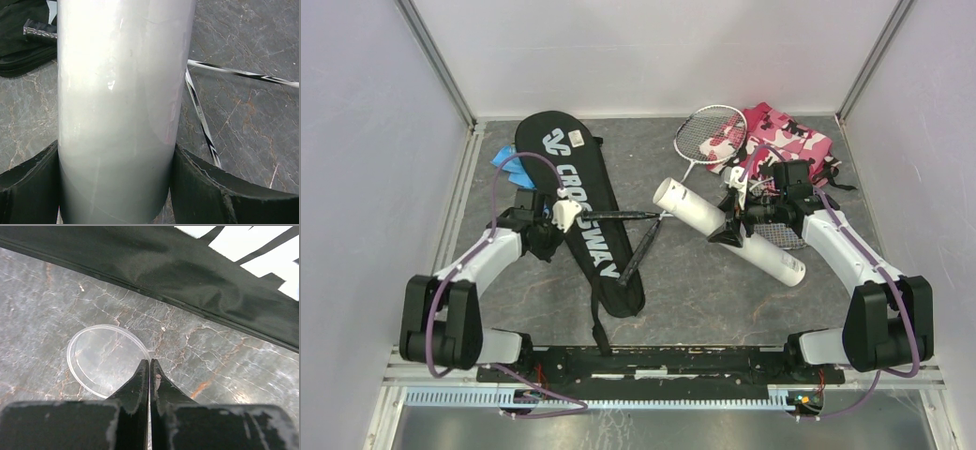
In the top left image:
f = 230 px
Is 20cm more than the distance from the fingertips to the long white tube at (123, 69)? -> Yes
